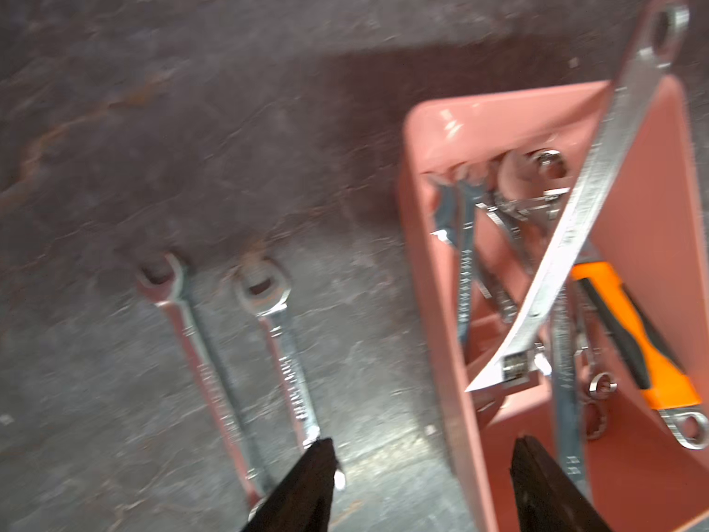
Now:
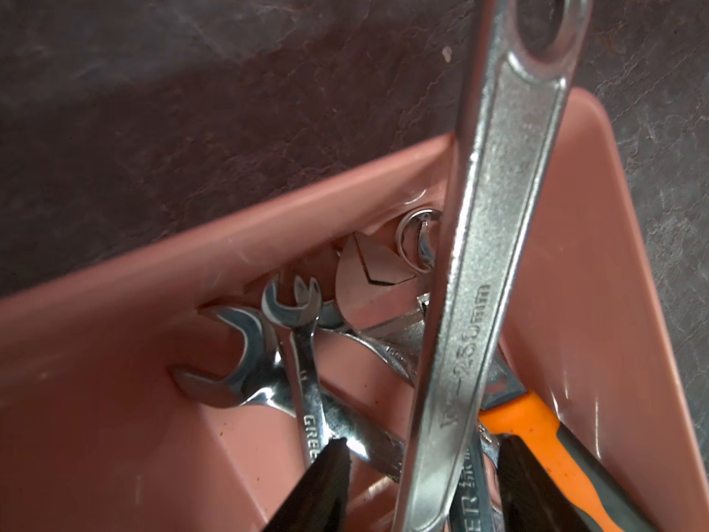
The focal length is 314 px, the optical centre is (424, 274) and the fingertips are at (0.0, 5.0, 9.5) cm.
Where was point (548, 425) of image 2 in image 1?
[613, 280]
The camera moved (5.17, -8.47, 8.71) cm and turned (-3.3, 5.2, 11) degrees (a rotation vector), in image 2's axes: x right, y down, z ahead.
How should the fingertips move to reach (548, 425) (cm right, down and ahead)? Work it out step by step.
Match in image 1: (613, 280)
Lens distortion: small
With the camera's turn undone = (613, 280) rotated by (3.3, -5.2, -11) degrees = (573, 230)
Parallax in y = 230 - 425 = -195 px
Pixels from centre = 230 - 274 = -44 px
Depth = (focal length * move down - pixels from centre * move ahead) / parallax = (314 * (-8.47) - (-44) * 8.71) / (-195) = (-2659.58 - (-383.24)) / (-195) = -2276.34 / (-195) = 11.7 cm
Right of the camera: about 4.6 cm
Down from the camera: about 5.3 cm
From the fingertips = (right, down, depth) - fingertips = (4.6, 5.3, 11.7) - (0.0, 5.0, 9.5) = (4.6, 0.3, 2.2) cm
If I closed now, would that point be between the fingertips? no
